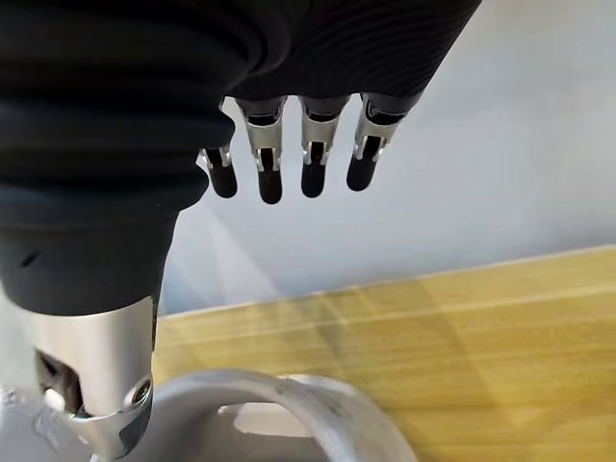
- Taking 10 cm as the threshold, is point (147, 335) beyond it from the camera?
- Nope
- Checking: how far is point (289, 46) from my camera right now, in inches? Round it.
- ~2 in
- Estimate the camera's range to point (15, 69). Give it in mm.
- ~38 mm
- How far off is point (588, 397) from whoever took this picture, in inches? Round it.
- ~7 in
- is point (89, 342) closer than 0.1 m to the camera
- Yep
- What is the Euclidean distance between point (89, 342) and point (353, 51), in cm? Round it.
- ~8 cm
